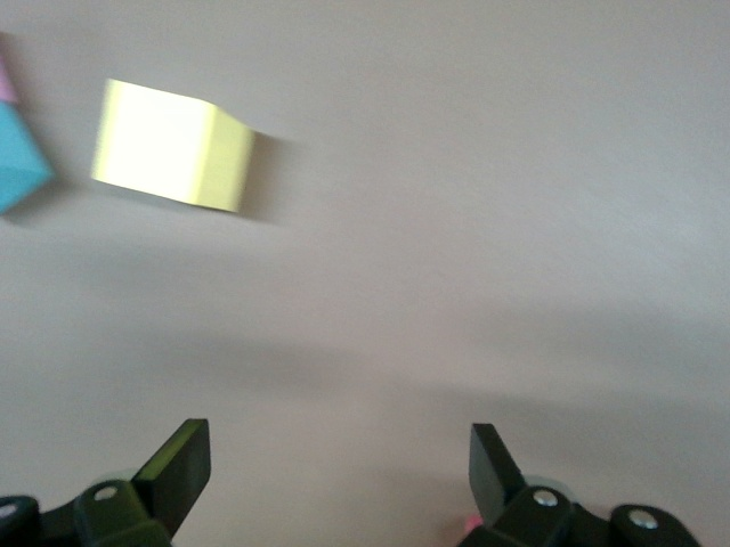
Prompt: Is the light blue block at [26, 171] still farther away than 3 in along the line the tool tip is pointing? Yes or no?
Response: yes

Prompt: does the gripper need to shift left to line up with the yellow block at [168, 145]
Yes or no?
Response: yes

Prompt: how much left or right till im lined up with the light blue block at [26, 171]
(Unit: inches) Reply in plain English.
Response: Lining my fingers up with the light blue block at [26, 171] takes a sideways move of 9.1 in to the left.

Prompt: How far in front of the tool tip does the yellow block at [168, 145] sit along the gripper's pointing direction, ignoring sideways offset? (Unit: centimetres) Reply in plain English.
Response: Along the tool axis, the yellow block at [168, 145] sits beyond the tool tip by 10.2 cm.

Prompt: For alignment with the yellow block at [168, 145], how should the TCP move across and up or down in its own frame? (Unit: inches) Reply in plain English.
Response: The in-plane displacement from the gripper axis to the yellow block at [168, 145] amounts to 4.2 in to the left and 5.2 in up.

